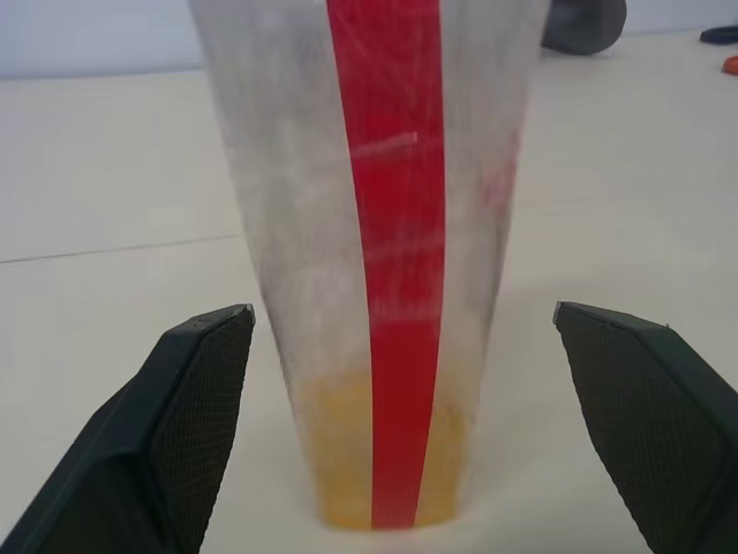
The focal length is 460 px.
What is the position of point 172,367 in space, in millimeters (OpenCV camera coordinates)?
(-29, 13, 68)

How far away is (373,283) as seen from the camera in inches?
3.29

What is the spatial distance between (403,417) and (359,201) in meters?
0.053

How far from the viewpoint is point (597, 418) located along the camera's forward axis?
0.280 feet

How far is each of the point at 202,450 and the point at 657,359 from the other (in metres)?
0.072

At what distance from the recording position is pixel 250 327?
9.6 cm

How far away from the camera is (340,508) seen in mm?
127

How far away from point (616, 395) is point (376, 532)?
0.276 feet

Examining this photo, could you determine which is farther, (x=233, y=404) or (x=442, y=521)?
(x=442, y=521)

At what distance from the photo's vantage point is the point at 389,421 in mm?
104

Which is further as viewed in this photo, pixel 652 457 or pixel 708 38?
pixel 708 38

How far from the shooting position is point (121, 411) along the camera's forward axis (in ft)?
0.200

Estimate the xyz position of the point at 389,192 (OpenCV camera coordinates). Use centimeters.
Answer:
(0.3, -1.4, 7.5)

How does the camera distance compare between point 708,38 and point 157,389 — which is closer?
point 157,389

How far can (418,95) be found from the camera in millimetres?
68

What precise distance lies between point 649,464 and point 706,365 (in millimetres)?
18

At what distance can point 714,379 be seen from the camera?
0.065 m

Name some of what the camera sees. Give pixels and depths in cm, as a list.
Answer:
- little orange-yellow drink (346, 462): 11.5 cm
